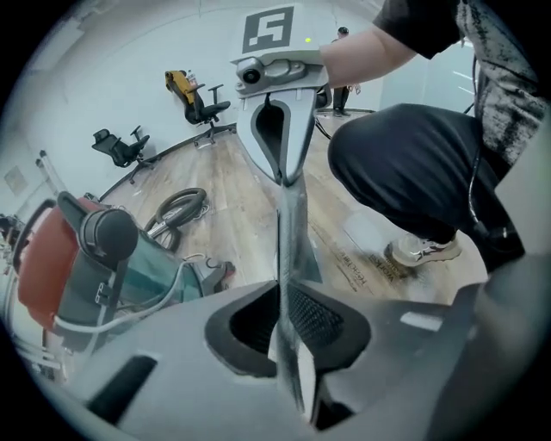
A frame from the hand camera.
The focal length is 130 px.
### Report the depth value at pixel x=332, y=195.
61.0 centimeters.

### Report the depth value at pixel x=200, y=139.
176.0 centimeters.

### Report the depth value at pixel x=185, y=134.
176.5 centimeters.

